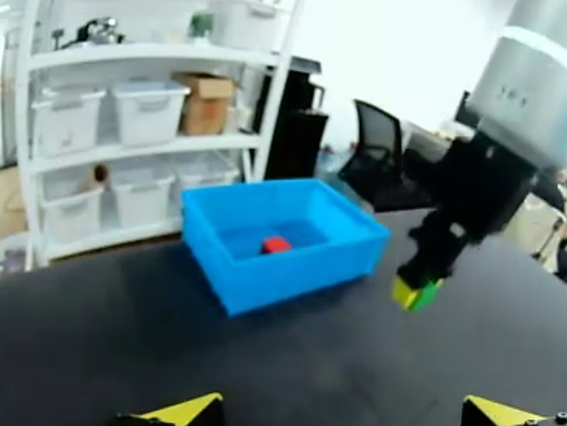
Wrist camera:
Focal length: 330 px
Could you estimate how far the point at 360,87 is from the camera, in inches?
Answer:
91.0 in from the camera.
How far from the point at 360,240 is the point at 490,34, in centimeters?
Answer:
About 352.9 cm, straight-line.
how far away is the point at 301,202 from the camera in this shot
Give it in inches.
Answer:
20.5 in.
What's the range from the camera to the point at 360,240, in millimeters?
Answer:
Approximately 384 mm.
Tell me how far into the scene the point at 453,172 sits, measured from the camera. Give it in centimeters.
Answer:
It's about 23.0 cm away.
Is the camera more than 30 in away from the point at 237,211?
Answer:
no
